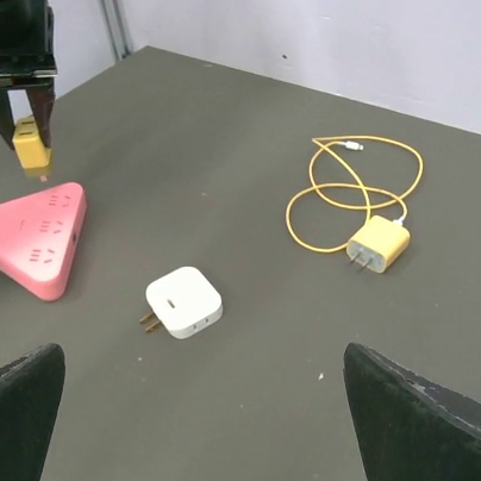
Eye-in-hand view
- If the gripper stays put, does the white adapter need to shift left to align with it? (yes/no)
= No
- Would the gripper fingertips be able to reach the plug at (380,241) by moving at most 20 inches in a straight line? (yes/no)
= Yes
